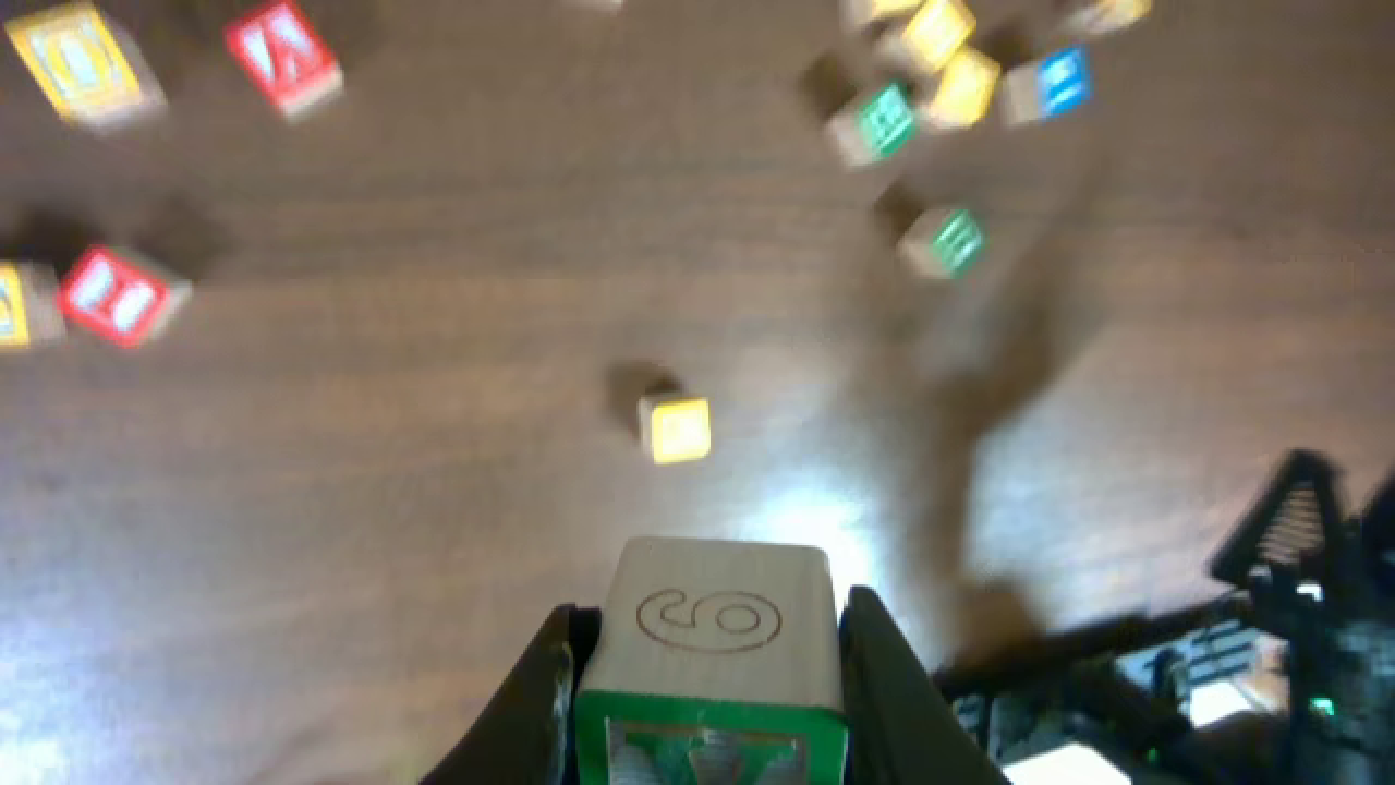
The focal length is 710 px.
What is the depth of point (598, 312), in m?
0.379
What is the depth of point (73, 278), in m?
0.275
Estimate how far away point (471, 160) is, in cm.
34.3
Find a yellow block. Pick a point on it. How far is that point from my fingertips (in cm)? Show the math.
Where the fingertips would meet: at (690, 644), depth ≈ 9.5 cm
Yellow block: at (681, 417), depth ≈ 37.6 cm
Forward = object depth − fingertip depth = 37.6 − 9.5 = 28.1 cm
Right of the fingertips ≈ -0.8 cm
Down from the fingertips ≈ -2.1 cm
Total distance = √(forward² + right² + down²) = √(28.1² + (-0.8)² + (-2.1)²) = 28.2 cm
